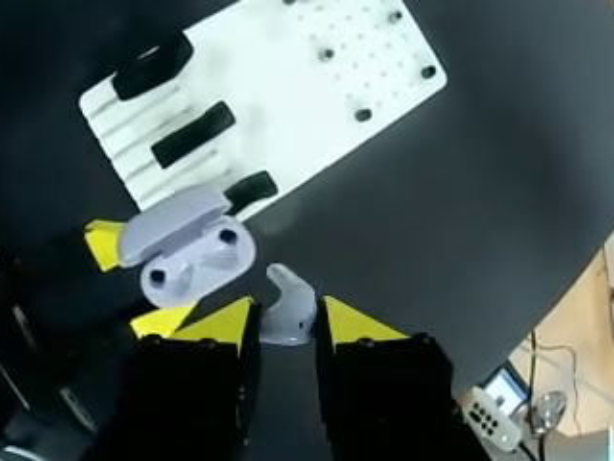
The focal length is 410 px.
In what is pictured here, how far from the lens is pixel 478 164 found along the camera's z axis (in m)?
0.39

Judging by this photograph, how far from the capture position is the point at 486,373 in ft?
1.45

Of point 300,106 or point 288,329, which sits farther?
point 300,106

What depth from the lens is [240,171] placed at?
0.32m

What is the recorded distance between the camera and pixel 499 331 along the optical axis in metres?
0.43

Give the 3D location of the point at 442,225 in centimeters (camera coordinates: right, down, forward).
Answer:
(13.3, -0.2, 38.6)

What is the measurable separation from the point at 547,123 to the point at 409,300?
25.9 centimetres

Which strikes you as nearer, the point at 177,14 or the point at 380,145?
the point at 177,14

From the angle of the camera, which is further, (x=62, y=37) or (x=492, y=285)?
(x=492, y=285)

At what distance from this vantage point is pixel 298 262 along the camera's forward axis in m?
0.35

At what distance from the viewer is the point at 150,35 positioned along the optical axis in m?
0.29

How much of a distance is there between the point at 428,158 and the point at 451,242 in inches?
3.53

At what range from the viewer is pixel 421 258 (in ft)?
1.27

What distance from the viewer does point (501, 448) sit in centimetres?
50.4

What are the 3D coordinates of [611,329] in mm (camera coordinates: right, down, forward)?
(1534, 591, 1614)

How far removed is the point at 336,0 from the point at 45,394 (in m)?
0.36

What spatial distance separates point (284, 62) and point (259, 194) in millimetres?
114
